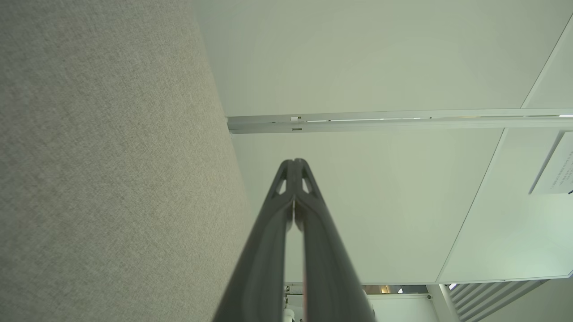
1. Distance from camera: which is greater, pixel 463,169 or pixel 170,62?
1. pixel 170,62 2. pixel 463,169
2
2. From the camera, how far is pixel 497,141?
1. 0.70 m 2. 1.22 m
1
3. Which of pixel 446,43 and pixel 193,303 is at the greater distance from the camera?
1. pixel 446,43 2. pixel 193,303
1
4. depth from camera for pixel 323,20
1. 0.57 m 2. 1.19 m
1
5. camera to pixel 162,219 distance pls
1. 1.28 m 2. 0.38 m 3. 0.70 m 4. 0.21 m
4
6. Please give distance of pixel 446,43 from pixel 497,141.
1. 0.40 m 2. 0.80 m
1
